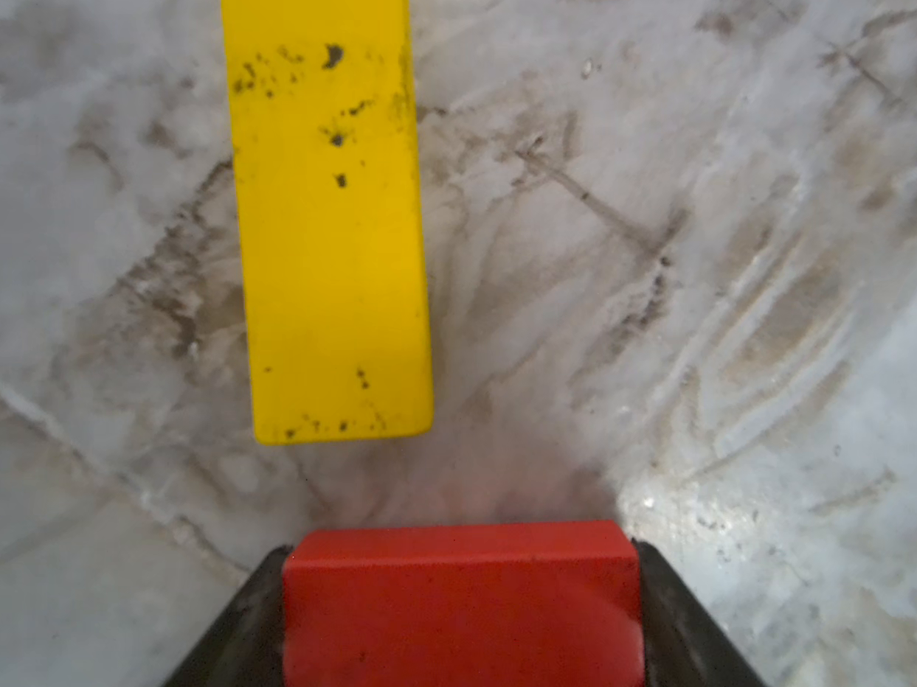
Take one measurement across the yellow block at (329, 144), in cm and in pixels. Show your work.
Actual size: about 2.9 cm
Edges: (234, 151), (415, 138)
Size in pixels = sqrt((415 - 234)^2 + (151 - 138)^2) = 181 px
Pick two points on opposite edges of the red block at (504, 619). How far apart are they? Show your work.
Actual size: about 5.8 cm
Edges: (286, 621), (640, 618)
Size in pixels = sqrt((640 - 286)^2 + (621 - 618)^2) = 354 px
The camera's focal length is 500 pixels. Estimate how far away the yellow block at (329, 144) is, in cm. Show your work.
Depth = focal length * actual size / size in pixels = 500 * 2.9 / 181 = 8.0 cm
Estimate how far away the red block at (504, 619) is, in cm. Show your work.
Depth = focal length * actual size / size in pixels = 500 * 5.8 / 354 = 8.2 cm
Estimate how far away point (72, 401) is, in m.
0.096
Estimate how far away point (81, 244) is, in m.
0.094
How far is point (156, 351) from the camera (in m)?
0.096
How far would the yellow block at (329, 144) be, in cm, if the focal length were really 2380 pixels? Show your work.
Depth = focal length * actual size / size in pixels = 2380 * 2.9 / 181 = 38.1 cm
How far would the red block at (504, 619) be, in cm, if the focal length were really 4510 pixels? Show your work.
Depth = focal length * actual size / size in pixels = 4510 * 5.8 / 354 = 73.9 cm
